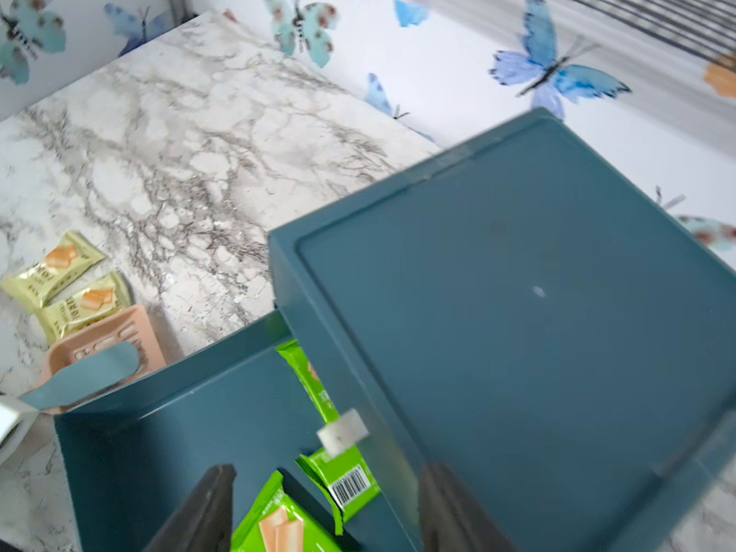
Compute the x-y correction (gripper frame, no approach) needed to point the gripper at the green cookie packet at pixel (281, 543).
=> The alignment correction needed for the green cookie packet at pixel (281, 543) in the gripper's frame is 25 mm to the left and 153 mm down.
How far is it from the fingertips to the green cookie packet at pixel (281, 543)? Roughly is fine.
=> Around 172 mm to the green cookie packet at pixel (281, 543).
